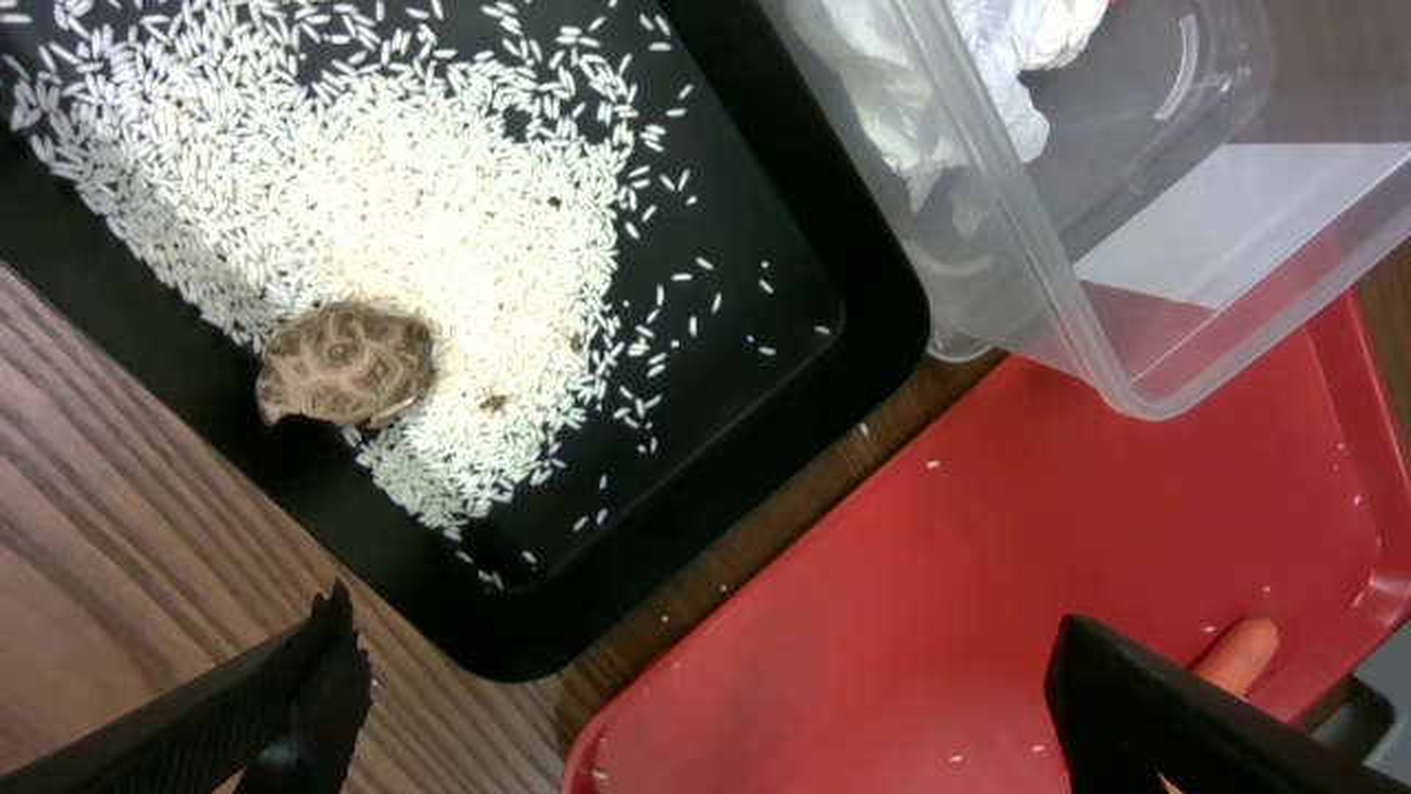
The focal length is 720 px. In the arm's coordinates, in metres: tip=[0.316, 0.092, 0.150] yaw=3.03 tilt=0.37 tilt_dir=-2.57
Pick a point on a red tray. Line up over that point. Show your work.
Red tray: pixel (854, 682)
Spot straight below the gripper: (570, 395)
Gap right in the image ≈ 0.118 m
Gap up in the image ≈ -0.136 m
Image right, in the arm's axes = (cos(yaw), sin(yaw)) = (cos(3.03), sin(3.03)) = (-0.994, 0.111)
Image up, in the arm's axes = (-sin(yaw), cos(yaw)) = (-0.111, -0.994)
Move = gap right × image right + gap up × image up = 0.118 × (-0.994, 0.111) + (-0.136) × (-0.111, -0.994) = (-0.102, 0.148) m
Goal = tip + move = (0.316, 0.092) + (-0.102, 0.148) = (0.214, 0.240) m
Length of the move = √((-0.102)² + 0.148²) = 0.180 m
Lined up before the move (within 0.02 m)? 0.180 ≥ 0.02, so no
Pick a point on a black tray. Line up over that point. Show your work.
Black tray: pixel (757, 409)
Spot straight below the gripper: (570, 395)
Gap right in the image ≈ 0.068 m
Gap up in the image ≈ -0.008 m
Image right, in the arm's axes = (cos(yaw), sin(yaw)) = (cos(3.03), sin(3.03)) = (-0.994, 0.111)
Image up, in the arm's axes = (-sin(yaw), cos(yaw)) = (-0.111, -0.994)
Move = gap right × image right + gap up × image up = 0.068 × (-0.994, 0.111) + (-0.008) × (-0.111, -0.994) = (-0.067, 0.016) m
Goal = tip + move = (0.316, 0.092) + (-0.067, 0.016) = (0.249, 0.108) m
Length of the move = √((-0.067)² + 0.016²) = 0.069 m
Lined up before the move (within 0.02 m)? 0.069 ≥ 0.02, so no
